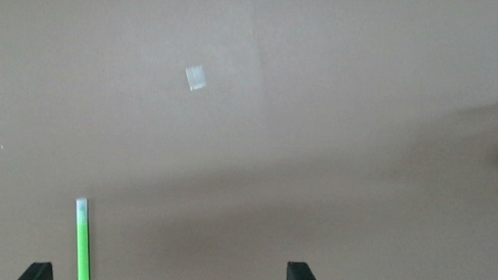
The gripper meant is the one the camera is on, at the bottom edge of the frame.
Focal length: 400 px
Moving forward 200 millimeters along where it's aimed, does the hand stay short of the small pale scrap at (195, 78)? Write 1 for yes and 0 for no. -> 1
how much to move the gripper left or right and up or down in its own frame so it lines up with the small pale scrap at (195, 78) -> right 9 millimeters, up 87 millimeters
